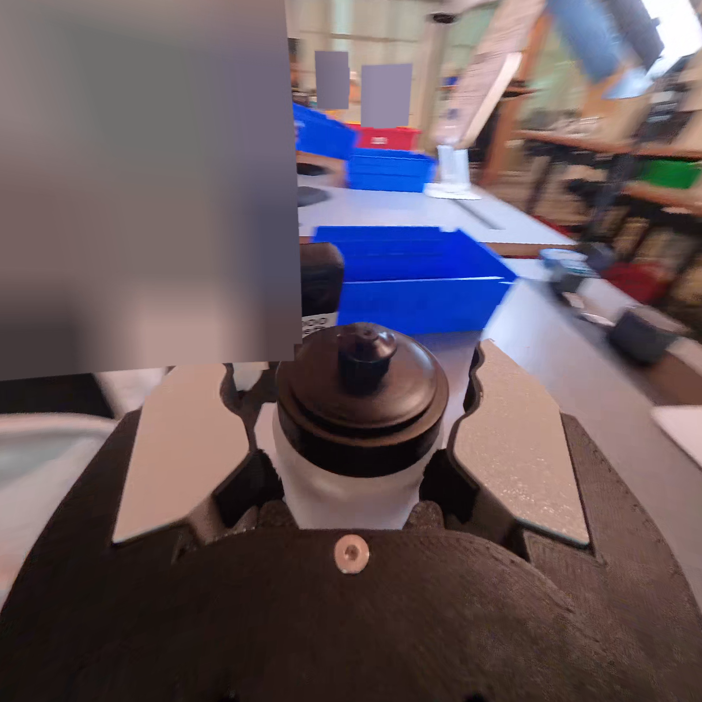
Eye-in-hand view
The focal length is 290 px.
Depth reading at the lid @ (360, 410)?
97mm
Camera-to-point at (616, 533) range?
57mm
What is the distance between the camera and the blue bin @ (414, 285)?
393mm
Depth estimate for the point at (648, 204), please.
1636mm
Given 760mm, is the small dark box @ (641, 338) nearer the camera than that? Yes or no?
Yes
